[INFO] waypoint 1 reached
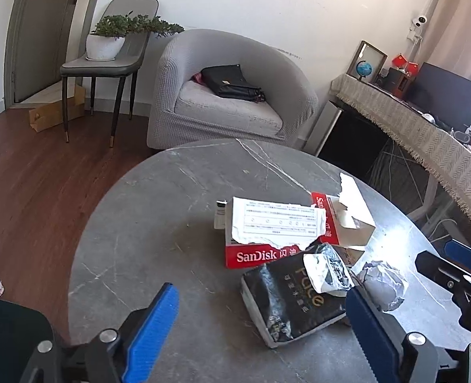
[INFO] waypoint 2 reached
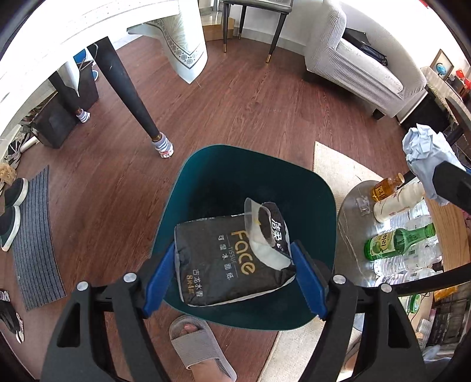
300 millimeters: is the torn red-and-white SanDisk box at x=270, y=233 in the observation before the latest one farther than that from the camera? No.
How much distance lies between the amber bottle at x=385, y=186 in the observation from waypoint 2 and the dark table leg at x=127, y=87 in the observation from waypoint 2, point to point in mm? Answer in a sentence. Between the amber bottle at x=385, y=186 in the observation from waypoint 2 and the dark table leg at x=127, y=87 in the observation from waypoint 2, the distance is 697 millimeters.
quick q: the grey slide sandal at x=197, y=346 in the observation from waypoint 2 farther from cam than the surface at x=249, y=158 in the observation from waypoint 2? Yes.
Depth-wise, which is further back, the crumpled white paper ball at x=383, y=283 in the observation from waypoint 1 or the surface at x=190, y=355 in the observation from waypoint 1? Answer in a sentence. Of the crumpled white paper ball at x=383, y=283 in the observation from waypoint 1 and the surface at x=190, y=355 in the observation from waypoint 1, the one farther from the camera is the crumpled white paper ball at x=383, y=283 in the observation from waypoint 1.
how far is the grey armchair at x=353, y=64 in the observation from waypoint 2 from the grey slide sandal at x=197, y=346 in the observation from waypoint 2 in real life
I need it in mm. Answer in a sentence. As the crow flies, the grey slide sandal at x=197, y=346 in the observation from waypoint 2 to the grey armchair at x=353, y=64 in the observation from waypoint 2 is 1290 millimeters.
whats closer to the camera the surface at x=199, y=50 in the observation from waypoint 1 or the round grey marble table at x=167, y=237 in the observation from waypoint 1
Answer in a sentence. Comparing the surface at x=199, y=50 in the observation from waypoint 1 with the round grey marble table at x=167, y=237 in the observation from waypoint 1, the nearer to the camera is the round grey marble table at x=167, y=237 in the observation from waypoint 1.
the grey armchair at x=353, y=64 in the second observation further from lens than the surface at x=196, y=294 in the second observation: Yes.
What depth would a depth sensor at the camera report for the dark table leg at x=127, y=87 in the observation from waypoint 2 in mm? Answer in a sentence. The z-distance from the camera to the dark table leg at x=127, y=87 in the observation from waypoint 2 is 281 millimeters.
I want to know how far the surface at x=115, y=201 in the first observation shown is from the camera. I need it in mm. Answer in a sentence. The distance between the lens and the surface at x=115, y=201 in the first observation shown is 202 millimeters.
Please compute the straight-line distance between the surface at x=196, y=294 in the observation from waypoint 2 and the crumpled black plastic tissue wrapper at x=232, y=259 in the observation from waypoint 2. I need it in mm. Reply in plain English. Straight-line distance, the surface at x=196, y=294 in the observation from waypoint 2 to the crumpled black plastic tissue wrapper at x=232, y=259 in the observation from waypoint 2: 29 millimeters.
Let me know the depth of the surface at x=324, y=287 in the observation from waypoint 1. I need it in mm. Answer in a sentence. The surface at x=324, y=287 in the observation from waypoint 1 appears at a camera distance of 136 millimeters.
